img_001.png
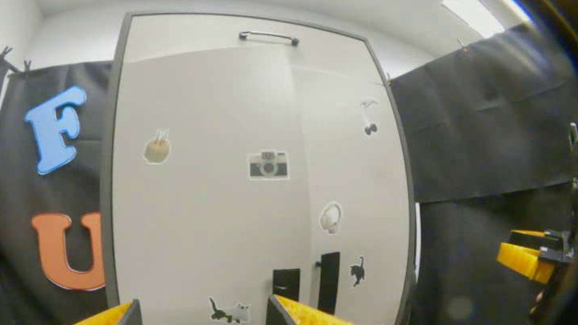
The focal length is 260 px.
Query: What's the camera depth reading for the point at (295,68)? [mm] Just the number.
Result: 486
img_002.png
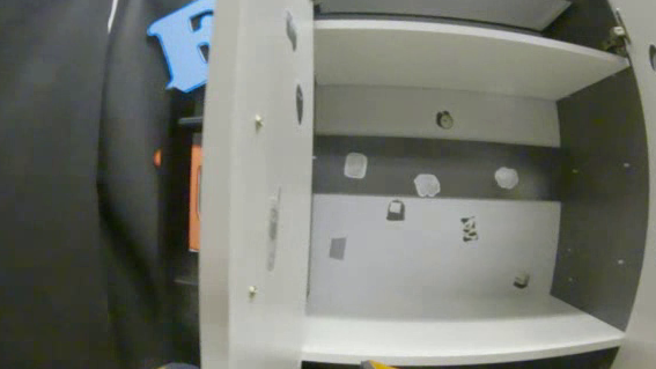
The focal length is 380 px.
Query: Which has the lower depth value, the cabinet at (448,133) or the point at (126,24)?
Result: cabinet at (448,133)
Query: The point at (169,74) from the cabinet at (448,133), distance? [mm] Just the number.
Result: 791
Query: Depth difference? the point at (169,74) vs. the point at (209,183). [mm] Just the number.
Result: 824
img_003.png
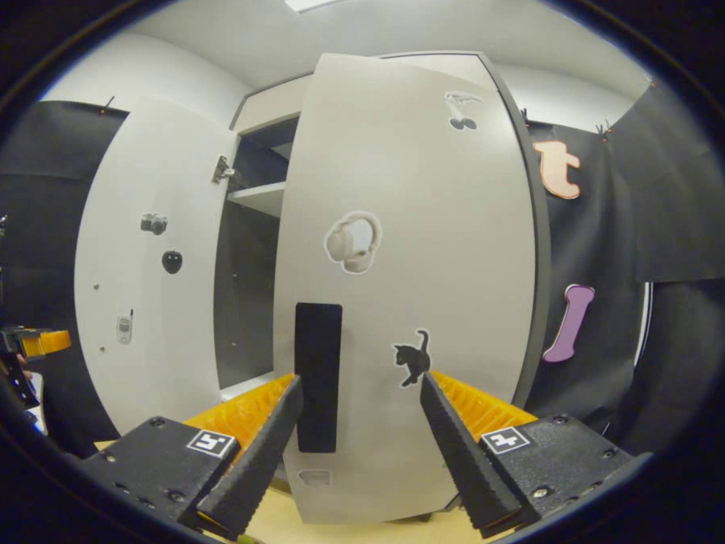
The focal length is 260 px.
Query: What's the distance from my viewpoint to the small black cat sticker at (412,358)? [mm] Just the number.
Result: 264
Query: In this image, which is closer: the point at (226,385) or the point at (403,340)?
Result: point at (403,340)
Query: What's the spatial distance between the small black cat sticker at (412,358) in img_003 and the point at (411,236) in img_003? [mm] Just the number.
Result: 152
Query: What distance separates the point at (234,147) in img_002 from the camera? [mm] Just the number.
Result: 149
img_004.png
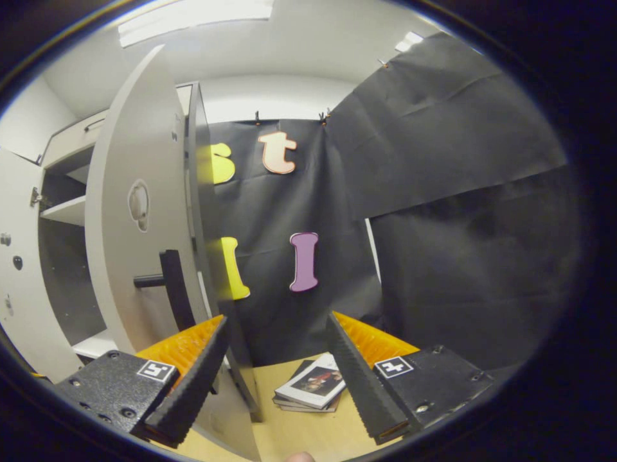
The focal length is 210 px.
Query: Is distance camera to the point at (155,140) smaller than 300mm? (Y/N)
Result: Y
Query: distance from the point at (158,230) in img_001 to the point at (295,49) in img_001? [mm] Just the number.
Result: 478
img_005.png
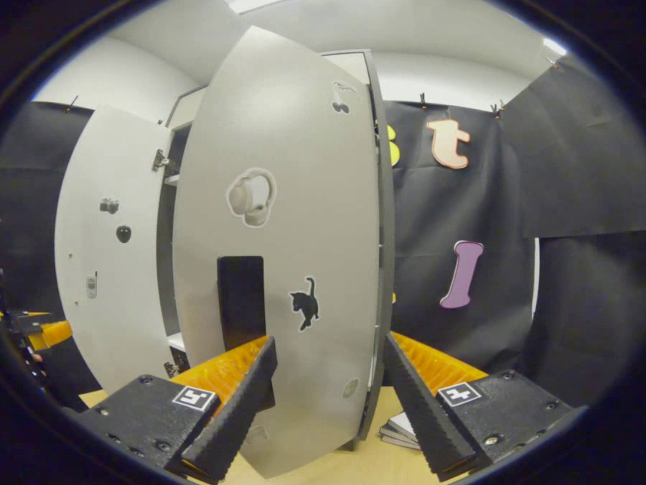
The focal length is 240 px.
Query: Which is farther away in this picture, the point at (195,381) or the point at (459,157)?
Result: point at (459,157)
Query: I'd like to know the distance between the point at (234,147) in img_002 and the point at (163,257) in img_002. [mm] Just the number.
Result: 927
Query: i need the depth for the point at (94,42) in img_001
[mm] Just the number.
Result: 878
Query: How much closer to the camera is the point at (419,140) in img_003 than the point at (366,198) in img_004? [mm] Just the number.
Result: 596
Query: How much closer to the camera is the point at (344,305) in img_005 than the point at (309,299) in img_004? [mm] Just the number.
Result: 635
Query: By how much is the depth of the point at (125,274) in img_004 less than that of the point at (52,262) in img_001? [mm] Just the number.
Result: 417
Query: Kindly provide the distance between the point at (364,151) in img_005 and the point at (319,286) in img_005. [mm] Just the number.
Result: 221
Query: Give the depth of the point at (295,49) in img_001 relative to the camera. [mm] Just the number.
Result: 508
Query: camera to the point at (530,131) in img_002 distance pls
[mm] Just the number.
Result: 641
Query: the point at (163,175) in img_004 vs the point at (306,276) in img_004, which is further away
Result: point at (306,276) in img_004
